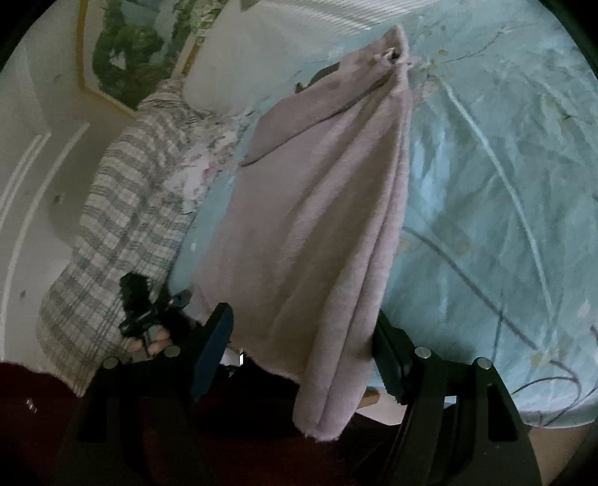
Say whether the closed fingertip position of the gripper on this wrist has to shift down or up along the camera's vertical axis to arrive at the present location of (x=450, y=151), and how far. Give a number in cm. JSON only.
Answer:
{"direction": "up", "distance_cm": 9.7}

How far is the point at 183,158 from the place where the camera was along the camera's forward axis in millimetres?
778

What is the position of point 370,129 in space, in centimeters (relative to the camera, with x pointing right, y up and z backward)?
(6.8, 10.5, -18.2)

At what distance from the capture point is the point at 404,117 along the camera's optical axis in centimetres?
15.5

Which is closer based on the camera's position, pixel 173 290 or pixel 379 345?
pixel 379 345

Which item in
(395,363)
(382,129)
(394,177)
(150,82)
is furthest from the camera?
(150,82)

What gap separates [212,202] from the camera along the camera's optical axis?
0.65 meters

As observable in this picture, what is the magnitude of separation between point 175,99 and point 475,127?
1.12 meters

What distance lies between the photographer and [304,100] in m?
0.38

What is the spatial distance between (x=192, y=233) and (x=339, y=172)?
593 mm

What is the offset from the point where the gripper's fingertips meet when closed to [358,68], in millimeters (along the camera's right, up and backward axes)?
(105, 338, -165)

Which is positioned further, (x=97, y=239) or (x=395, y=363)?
(x=97, y=239)

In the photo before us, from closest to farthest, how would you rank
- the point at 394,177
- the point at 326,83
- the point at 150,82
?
the point at 394,177, the point at 326,83, the point at 150,82

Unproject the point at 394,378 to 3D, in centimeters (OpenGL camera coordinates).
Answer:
(3.7, -4.9, -7.0)

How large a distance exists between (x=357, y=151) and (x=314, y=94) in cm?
26.4

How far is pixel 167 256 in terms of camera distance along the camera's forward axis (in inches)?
26.22

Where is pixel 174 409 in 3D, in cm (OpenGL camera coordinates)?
(-3.6, -4.8, -4.8)

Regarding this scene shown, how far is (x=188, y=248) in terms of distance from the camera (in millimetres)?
610

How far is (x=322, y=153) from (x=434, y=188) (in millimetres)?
179

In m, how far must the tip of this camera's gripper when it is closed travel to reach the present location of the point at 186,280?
0.43

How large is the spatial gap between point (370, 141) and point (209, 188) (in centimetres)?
71.6

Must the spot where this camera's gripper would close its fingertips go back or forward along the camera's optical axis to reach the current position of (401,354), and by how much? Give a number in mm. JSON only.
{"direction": "back", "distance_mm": 56}

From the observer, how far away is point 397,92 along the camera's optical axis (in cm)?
17.7

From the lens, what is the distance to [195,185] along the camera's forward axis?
75.9cm

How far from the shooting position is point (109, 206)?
581 mm

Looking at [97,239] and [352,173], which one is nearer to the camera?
[352,173]

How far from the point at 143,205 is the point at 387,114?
2.680 feet
